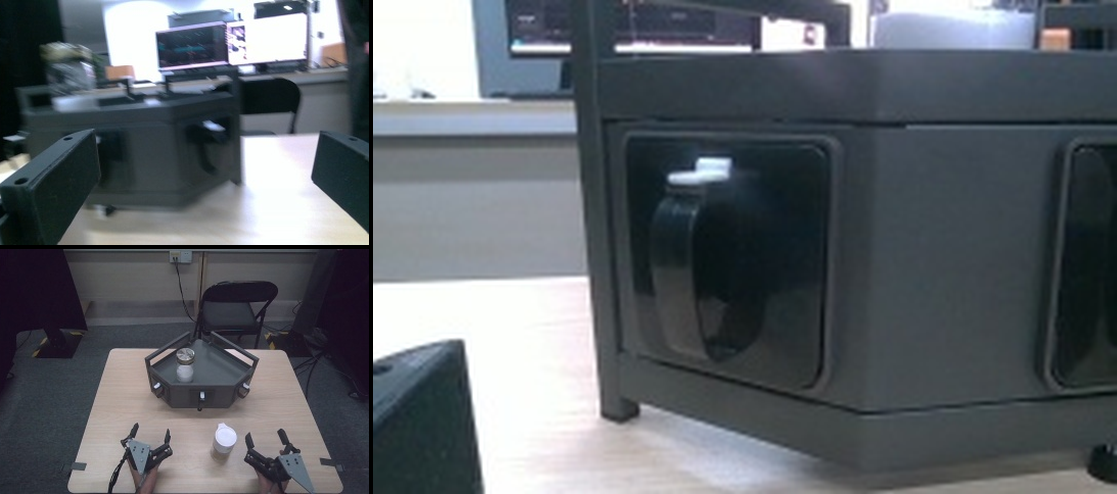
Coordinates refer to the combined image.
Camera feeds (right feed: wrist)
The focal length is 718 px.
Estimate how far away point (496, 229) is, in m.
1.558
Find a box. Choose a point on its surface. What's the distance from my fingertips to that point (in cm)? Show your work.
Where the fingertips would meet: at (808, 364), depth: about 11.4 cm
Box: at (973, 251), depth: about 16.9 cm
Forward = object depth - fingertip depth = 16.9 - 11.4 = 5.5 cm
Right of the fingertips: about 4.4 cm
Down from the fingertips: about -2.3 cm
Straight-line distance = sqrt(forward^2 + right^2 + down^2) = sqrt(5.5^2 + 4.4^2 + (-2.3)^2) = 7.4 cm
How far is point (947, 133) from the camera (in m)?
0.159
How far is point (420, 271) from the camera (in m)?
1.550
